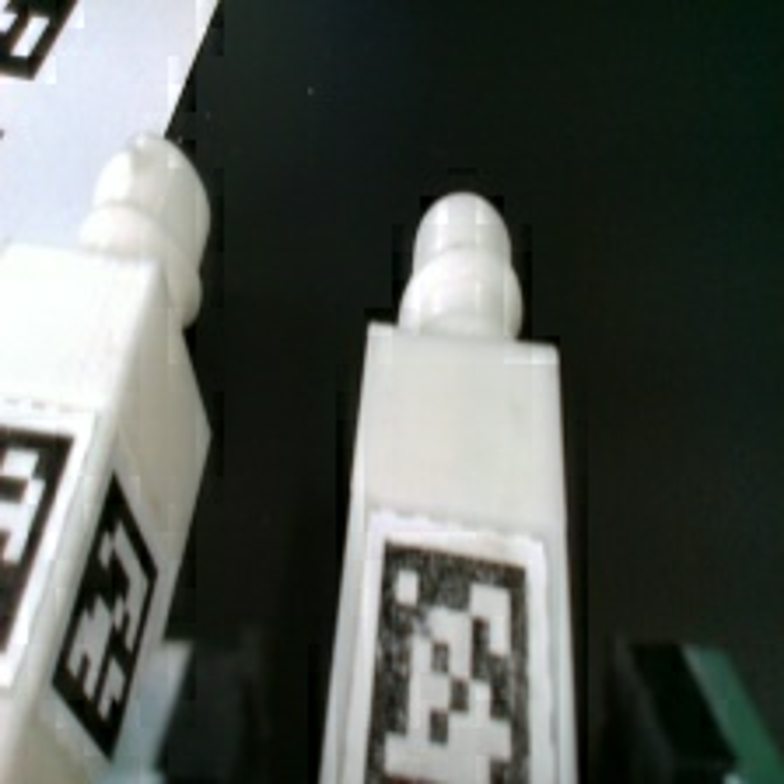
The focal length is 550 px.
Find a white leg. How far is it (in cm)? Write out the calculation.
Position in the image: (456, 491)
Opposite edges: (351, 488), (565, 488)
Span in the image = 565 − 351 = 214 px
Real span ≈ 3.1 cm
Depth = focal length × real span / span in the image = 550 × 3.1 / 214 = 8.0 cm
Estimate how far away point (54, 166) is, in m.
0.151
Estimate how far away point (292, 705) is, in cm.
9.7
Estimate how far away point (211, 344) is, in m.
0.127
